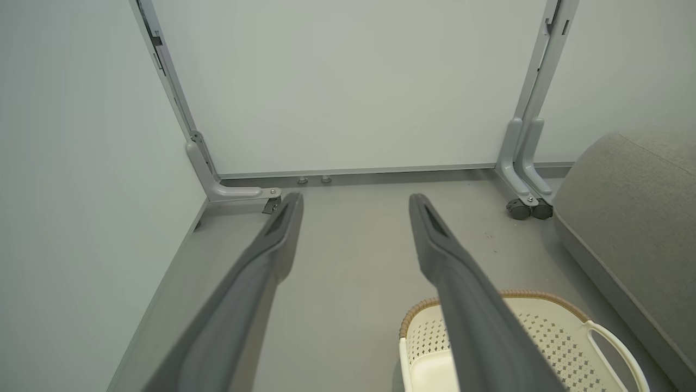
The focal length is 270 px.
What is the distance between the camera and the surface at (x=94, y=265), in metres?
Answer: 0.393 m.
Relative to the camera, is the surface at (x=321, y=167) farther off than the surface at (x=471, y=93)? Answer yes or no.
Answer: Yes.
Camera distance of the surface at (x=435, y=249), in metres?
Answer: 0.082 m.
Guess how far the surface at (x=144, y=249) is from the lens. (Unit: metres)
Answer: 0.508 m.
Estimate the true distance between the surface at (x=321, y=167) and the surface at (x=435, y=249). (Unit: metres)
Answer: 0.805 m.
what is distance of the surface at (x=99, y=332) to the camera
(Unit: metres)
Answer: 0.386 m.
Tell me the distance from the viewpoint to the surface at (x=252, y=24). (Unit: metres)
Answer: 0.633 m.
